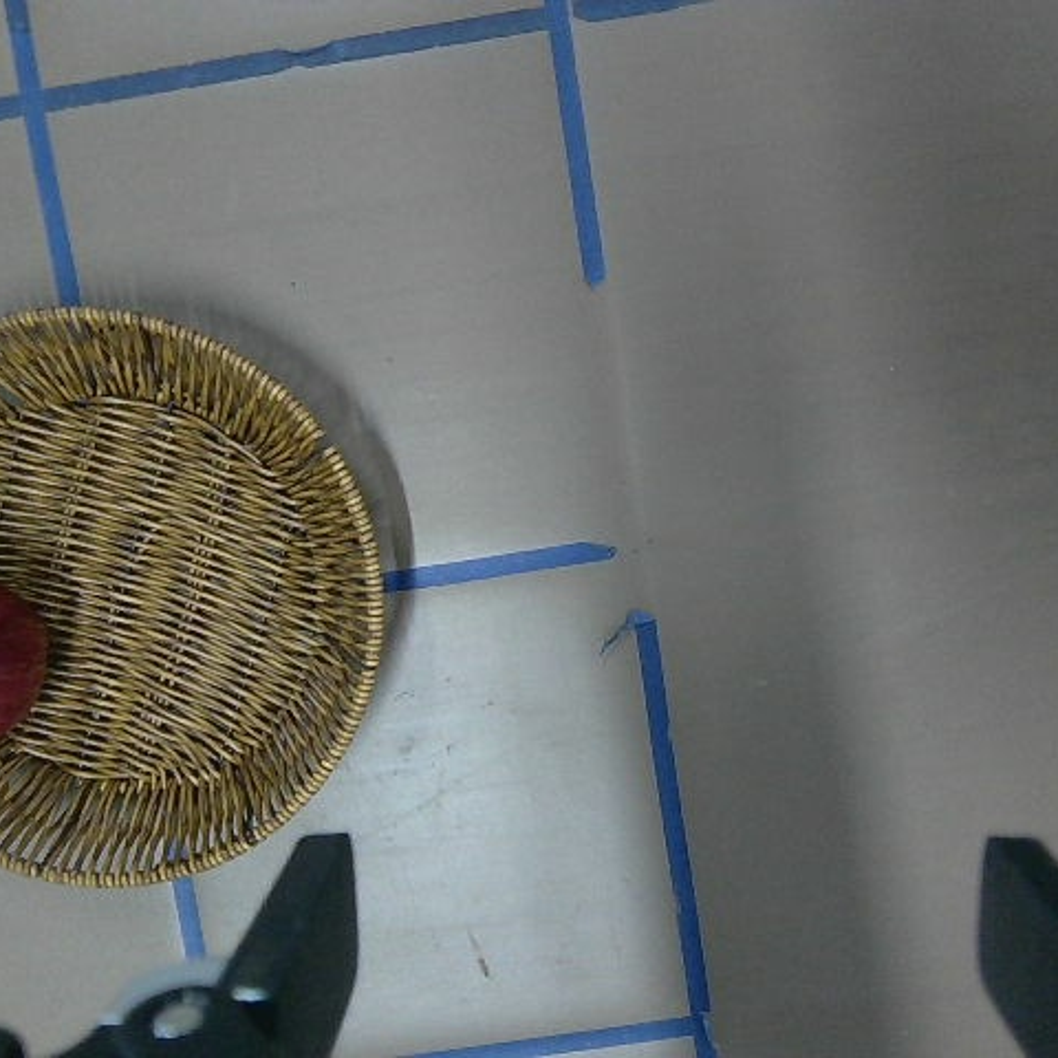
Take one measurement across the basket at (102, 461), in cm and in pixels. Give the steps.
Real size ≈ 25.2 cm
Edges: (116, 311), (116, 884)
Size in the image = 884 - 311 = 573 px
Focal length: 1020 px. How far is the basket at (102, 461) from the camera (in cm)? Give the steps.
Distance from the camera = focal length * real size / size in the image = 1020 * 25.2 / 573 = 44.9 cm
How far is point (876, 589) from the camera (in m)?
0.472
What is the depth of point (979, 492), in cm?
46.8
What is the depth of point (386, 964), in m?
0.486
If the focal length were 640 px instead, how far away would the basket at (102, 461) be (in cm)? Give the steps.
Distance from the camera = focal length * real size / size in the image = 640 * 25.2 / 573 = 28.1 cm
